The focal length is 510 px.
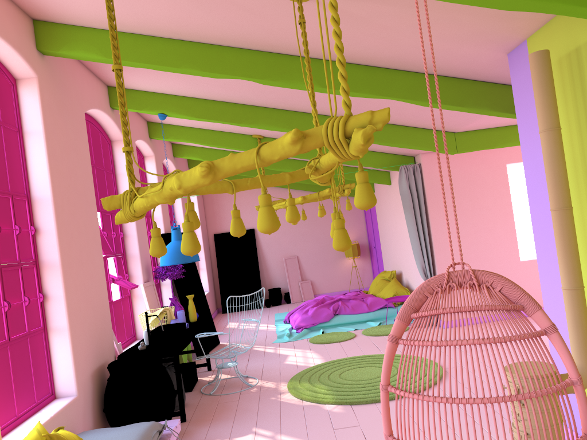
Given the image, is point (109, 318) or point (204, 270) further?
point (204, 270)

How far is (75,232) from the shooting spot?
16.3 ft

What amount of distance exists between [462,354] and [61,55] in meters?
5.83

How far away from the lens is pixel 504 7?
9.22 feet

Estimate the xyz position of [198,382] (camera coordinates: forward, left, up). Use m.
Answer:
(7.09, 1.32, -2.19)

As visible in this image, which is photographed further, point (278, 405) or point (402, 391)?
point (278, 405)

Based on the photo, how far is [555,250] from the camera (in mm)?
3756

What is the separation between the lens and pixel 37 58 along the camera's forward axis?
4616 millimetres

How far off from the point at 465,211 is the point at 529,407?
571 centimetres

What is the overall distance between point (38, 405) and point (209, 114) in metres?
3.98

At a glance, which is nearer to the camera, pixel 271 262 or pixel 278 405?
pixel 278 405

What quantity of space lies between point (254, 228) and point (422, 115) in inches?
345

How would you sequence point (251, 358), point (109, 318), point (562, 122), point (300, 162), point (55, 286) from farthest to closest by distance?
point (300, 162) → point (251, 358) → point (109, 318) → point (55, 286) → point (562, 122)

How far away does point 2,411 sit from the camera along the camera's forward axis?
12.2ft

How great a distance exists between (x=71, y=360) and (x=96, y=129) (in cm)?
332

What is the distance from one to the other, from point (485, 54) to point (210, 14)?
7.36ft

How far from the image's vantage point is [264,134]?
856 centimetres

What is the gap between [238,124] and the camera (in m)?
6.73

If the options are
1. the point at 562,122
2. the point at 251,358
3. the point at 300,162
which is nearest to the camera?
the point at 562,122

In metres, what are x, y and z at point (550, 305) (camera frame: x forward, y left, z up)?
(3.94, -1.99, -0.61)

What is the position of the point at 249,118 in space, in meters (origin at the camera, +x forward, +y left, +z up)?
(6.70, 0.58, 1.41)

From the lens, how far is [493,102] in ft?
15.6

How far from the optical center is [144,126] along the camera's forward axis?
8.41 m
